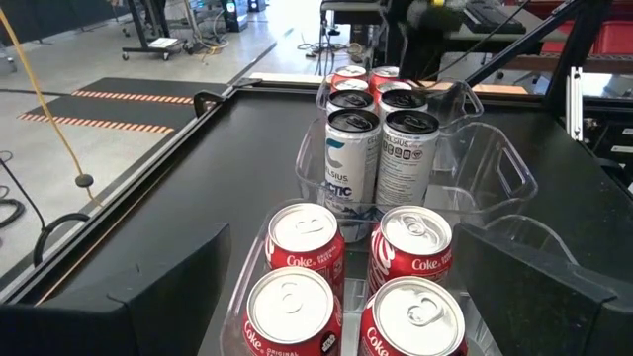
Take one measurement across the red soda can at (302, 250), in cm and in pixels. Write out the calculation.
Actual size: about 6.0 cm
Edges: (265, 250), (343, 252)
Apparent size = sqrt((343 - 265)^2 + (252 - 250)^2) = 78 px
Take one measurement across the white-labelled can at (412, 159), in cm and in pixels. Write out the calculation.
Actual size: about 5.1 cm
Edges: (381, 156), (432, 162)
Apparent size = sqrt((432 - 381)^2 + (162 - 156)^2) = 51 px
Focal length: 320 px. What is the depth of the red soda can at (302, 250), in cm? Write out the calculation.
Depth = focal length * actual size / apparent size = 320 * 6.0 / 78 = 24.6 cm
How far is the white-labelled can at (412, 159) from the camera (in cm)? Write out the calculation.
Depth = focal length * actual size / apparent size = 320 * 5.1 / 51 = 32.0 cm
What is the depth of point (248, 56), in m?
4.170
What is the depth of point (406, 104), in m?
0.365
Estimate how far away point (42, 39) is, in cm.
452.4
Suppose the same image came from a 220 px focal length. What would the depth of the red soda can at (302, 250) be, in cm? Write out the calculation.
Depth = focal length * actual size / apparent size = 220 * 6.0 / 78 = 16.9 cm
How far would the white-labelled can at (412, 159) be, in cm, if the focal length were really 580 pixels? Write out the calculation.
Depth = focal length * actual size / apparent size = 580 * 5.1 / 51 = 58.0 cm
